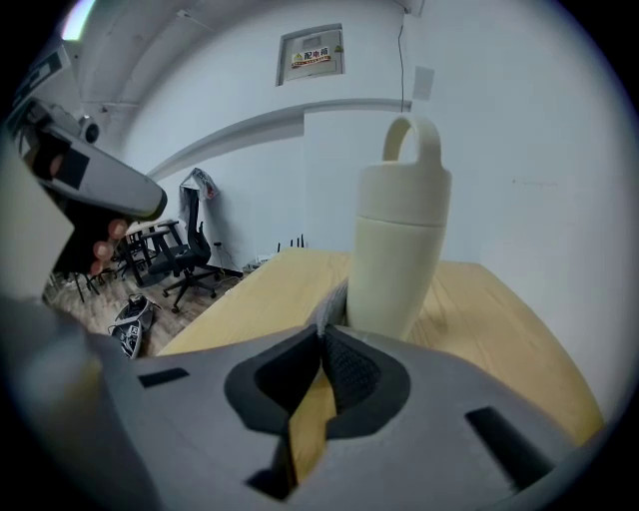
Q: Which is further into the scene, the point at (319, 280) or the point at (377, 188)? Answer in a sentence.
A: Of the point at (319, 280) and the point at (377, 188), the one farther from the camera is the point at (319, 280).
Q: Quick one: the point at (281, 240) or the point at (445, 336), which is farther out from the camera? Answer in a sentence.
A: Out of the point at (445, 336) and the point at (281, 240), the one further from the camera is the point at (281, 240).
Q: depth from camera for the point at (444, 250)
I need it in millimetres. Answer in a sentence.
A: The depth of the point at (444, 250) is 534mm.
